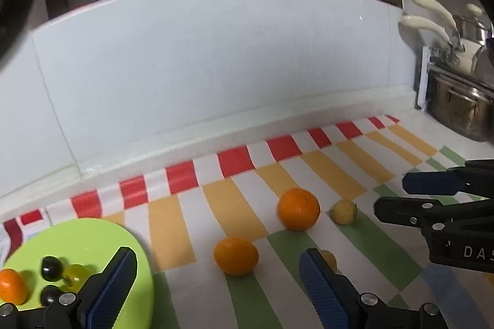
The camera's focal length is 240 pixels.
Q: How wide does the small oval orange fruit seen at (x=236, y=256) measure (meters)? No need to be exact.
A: 0.04m
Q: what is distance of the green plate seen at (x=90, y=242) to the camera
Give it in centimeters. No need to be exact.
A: 23cm
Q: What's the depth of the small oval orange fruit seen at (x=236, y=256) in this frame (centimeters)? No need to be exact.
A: 18cm
